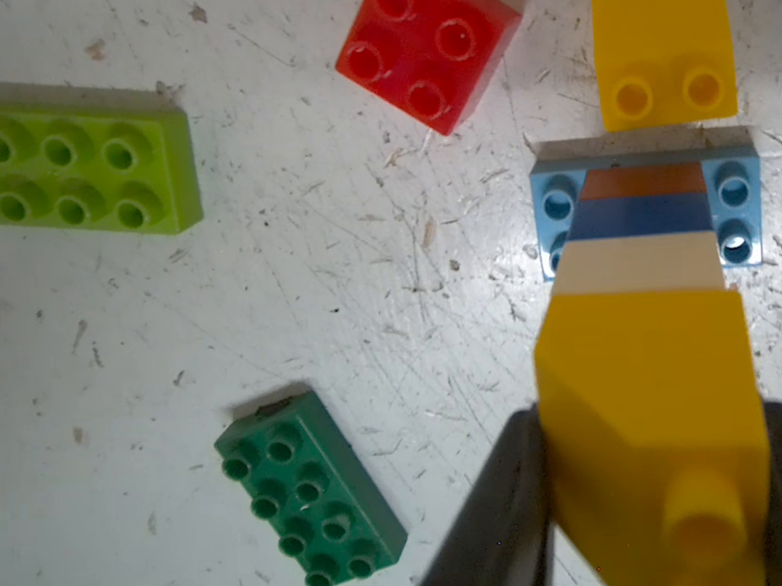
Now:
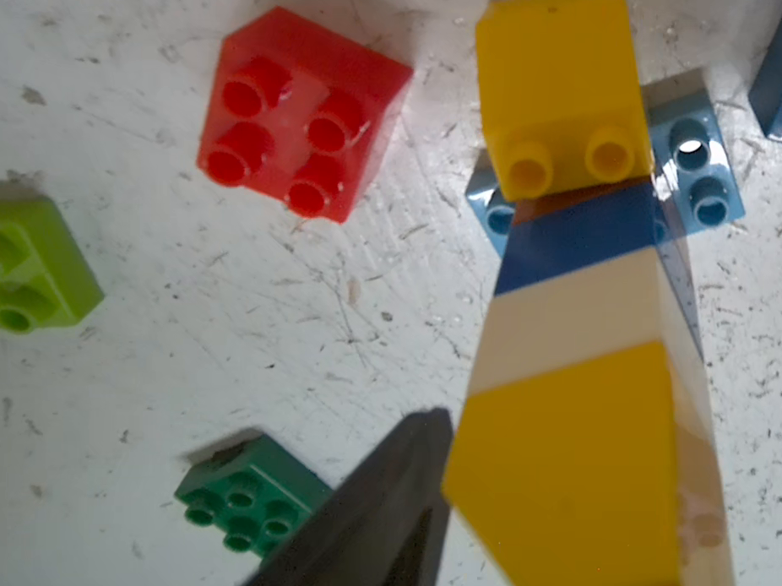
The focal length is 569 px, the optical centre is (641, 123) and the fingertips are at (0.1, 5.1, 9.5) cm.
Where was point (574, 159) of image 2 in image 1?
[672, 89]
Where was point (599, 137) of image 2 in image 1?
[695, 71]
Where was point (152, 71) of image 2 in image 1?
out of view
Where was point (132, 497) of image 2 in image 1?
[165, 454]
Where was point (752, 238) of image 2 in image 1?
out of view
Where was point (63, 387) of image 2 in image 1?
[138, 313]
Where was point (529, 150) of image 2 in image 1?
[634, 79]
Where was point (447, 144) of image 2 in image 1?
[538, 90]
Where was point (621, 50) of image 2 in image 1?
[714, 1]
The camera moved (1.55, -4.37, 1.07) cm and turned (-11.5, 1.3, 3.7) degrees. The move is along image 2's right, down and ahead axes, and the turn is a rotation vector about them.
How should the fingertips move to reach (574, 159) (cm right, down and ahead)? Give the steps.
In image 1: (672, 89)
Lens distortion: small
Corrected for the turn = (672, 89) rotated by (11.5, -1.3, -3.7) degrees = (654, -30)
Disparity in y = -30 - 159 = -189 px
Pixels from centre = -30 - 123 = -153 px
Depth = (focal length · move down - pixels from centre · move ahead) / disparity = (569 · (-4.37) - (-153) · 1.07) / (-189) = (-2486.53 - (-163.71)) / (-189) = -2322.82 / (-189) = 12.3 cm
Right of the camera = (x - centre x) · depth / focal length = (574 - 641) · 12.3 / 569 = -1.4 cm
Down from the camera = (y - centre y) · depth / focal length = (159 - 123) · 12.3 / 569 = 0.8 cm
From the fingertips = (right, down, depth) - fingertips = (-1.4, 0.8, 12.3) - (0.1, 5.1, 9.5) = (-1.5, -4.3, 2.8) cm
Between the fingers? no
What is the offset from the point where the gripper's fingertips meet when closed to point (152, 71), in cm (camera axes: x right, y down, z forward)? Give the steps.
In image 1: out of view, so can't triangulate
Depth ≈ 13.1 cm
Right of the camera = (x - centre x) · depth / focal length = (152 - 641) · 13.1 / 569 = -11.3 cm
Down from the camera = (y - centre y) · depth / focal length = (71 - 123) · 13.1 / 569 = -1.2 cm
From the fingertips = (right, down, depth) - fingertips = (-11.3, -1.2, 13.1) - (0.1, 5.1, 9.5) = (-11.4, -6.3, 3.6) cm
Between the fingers? no
